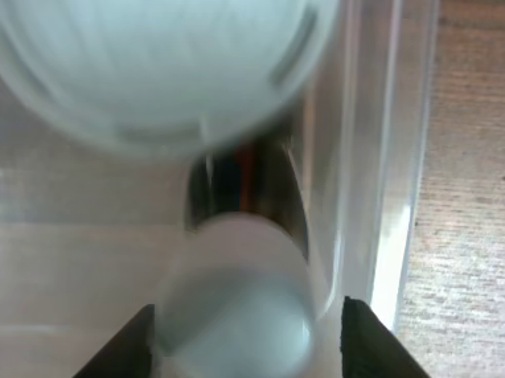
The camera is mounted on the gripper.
Along the gripper's pointing direction, how far is the fingertip plane from the container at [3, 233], in cm? Reply in plain English.
Looking down the gripper's axis, the fingertips are behind the container by 10.7 centimeters.
The container left of the gripper?
yes
